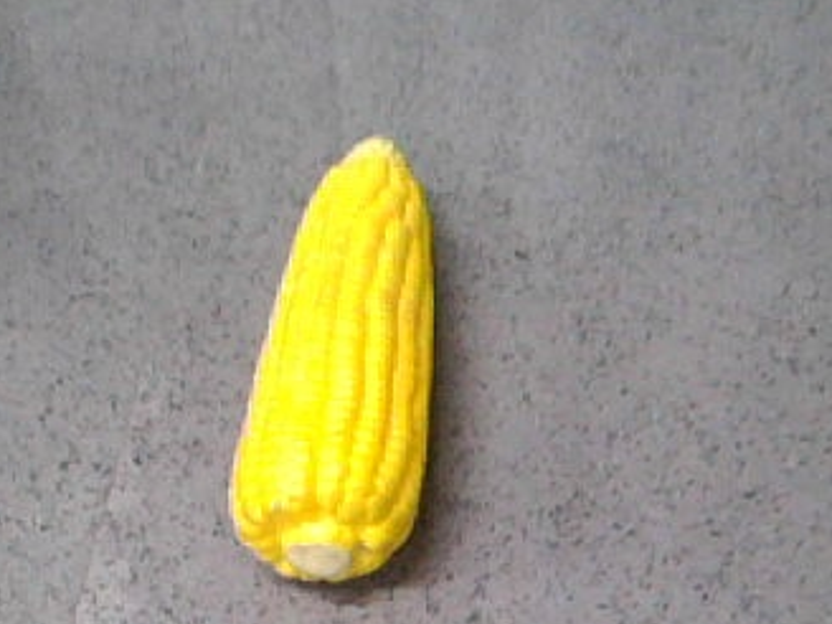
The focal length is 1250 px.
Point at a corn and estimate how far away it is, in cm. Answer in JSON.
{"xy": [333, 437], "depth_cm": 32.2}
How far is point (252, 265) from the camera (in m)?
0.440
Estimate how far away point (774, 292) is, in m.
0.417
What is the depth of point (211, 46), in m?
0.540
